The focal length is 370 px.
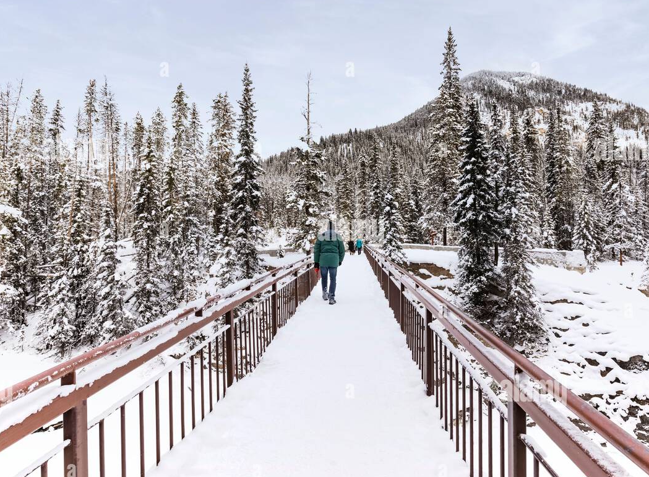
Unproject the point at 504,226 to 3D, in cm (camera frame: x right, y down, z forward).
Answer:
(1092, -70, 2190)

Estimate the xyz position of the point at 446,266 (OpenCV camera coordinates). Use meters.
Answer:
(10.35, 2.36, 30.62)

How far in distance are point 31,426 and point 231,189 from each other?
68.9 feet

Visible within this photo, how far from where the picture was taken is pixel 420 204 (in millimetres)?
53996

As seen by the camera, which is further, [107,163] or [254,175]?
[107,163]

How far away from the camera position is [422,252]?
3517 cm

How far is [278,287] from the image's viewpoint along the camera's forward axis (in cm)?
724

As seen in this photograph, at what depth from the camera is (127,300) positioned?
86.1ft

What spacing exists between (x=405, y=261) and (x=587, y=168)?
34810mm

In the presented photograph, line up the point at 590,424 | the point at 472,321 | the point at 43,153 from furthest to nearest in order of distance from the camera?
1. the point at 43,153
2. the point at 472,321
3. the point at 590,424

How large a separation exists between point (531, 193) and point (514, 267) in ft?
62.6

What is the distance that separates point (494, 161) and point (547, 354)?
479 inches

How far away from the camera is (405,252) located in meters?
34.5

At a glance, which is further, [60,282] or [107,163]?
[107,163]

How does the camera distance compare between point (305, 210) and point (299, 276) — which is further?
point (305, 210)

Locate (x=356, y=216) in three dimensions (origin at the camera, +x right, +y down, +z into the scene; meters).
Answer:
(6.75, -4.53, 77.74)

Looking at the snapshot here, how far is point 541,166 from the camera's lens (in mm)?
53492

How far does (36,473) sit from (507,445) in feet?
38.8

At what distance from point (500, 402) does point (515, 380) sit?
554 millimetres

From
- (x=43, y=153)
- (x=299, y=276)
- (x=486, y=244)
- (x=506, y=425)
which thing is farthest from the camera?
(x=43, y=153)

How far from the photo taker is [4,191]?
2495 cm

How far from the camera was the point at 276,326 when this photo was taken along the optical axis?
7.03 metres

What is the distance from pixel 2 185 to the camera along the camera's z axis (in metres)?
25.2
